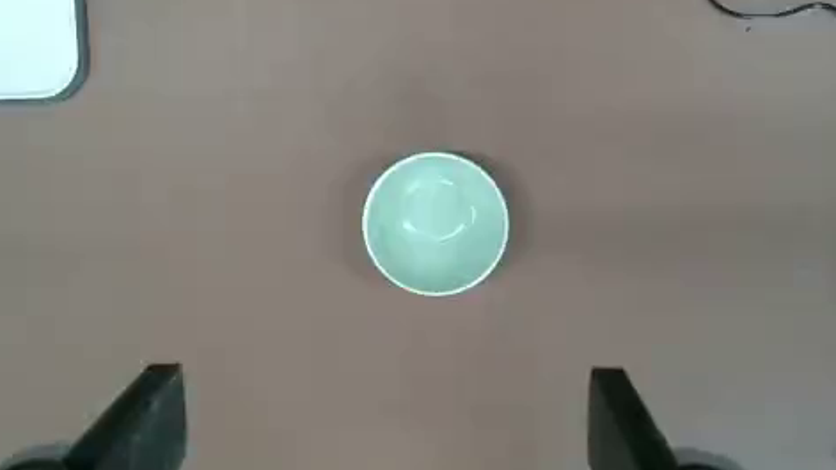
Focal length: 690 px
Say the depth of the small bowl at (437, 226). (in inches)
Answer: 24.1 in
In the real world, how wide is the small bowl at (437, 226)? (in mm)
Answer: 125 mm
